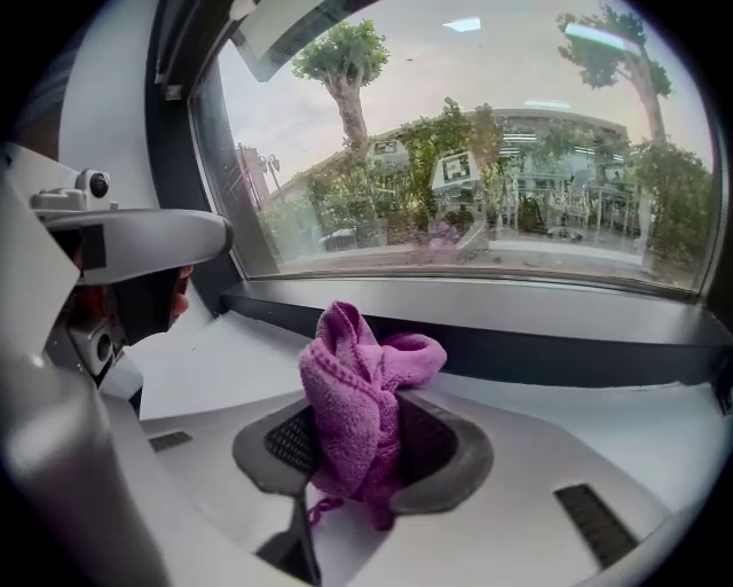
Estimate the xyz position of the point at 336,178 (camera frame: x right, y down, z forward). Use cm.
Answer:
(-3.9, -15.0, 19.1)

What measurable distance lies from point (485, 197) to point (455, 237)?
1.87 inches

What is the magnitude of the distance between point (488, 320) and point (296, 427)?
0.123 m

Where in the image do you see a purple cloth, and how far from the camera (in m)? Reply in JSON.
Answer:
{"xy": [357, 394], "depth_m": 0.072}

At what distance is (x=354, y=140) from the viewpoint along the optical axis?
0.507 feet

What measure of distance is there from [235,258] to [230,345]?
25.7 centimetres

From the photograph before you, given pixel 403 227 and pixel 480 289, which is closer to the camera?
pixel 480 289

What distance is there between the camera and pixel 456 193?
137 millimetres

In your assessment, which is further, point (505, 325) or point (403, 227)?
point (403, 227)

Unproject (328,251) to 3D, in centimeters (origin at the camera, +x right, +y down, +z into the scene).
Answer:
(-5.9, -7.0, 25.6)

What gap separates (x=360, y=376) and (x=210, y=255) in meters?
0.093

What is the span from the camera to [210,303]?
13.38 inches

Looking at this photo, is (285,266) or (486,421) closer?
(486,421)

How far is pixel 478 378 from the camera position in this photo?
0.361ft

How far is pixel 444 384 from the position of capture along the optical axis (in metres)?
0.117

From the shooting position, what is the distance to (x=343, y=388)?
0.231ft

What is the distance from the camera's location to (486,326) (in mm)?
93

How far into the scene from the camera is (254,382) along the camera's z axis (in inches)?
6.50
